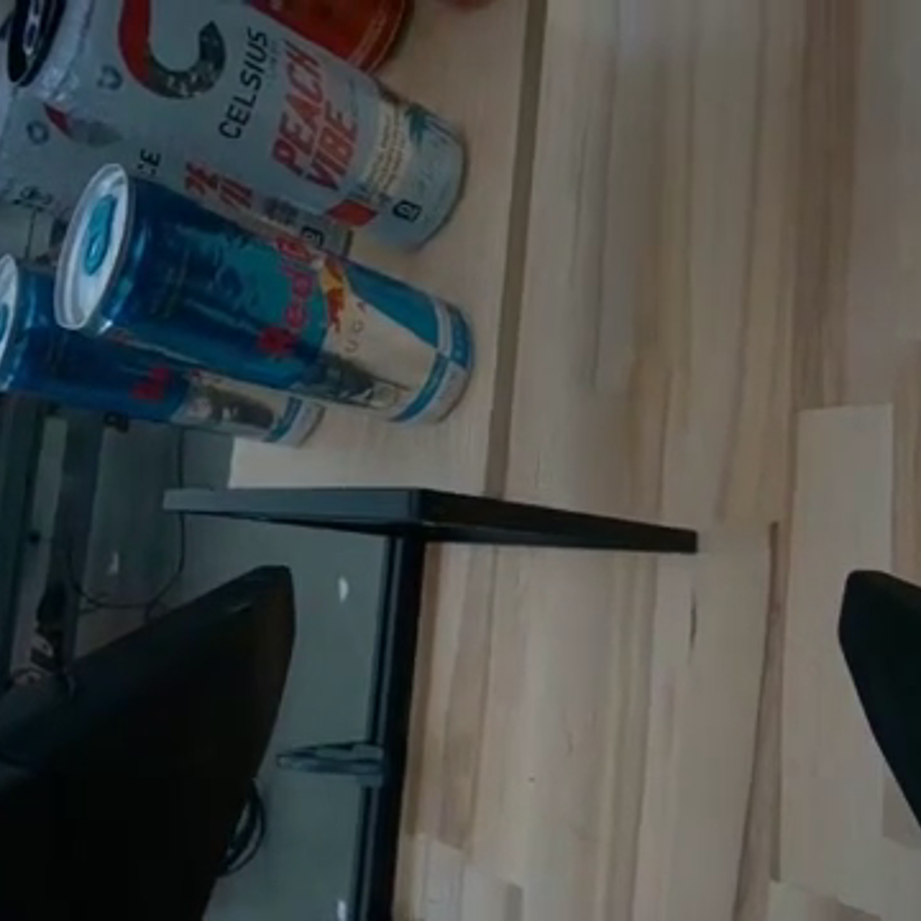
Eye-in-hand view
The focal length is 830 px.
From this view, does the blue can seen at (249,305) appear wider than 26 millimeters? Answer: Yes.
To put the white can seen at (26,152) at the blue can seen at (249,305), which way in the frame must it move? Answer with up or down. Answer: Down.
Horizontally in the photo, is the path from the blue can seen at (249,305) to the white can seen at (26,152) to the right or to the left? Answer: Left.
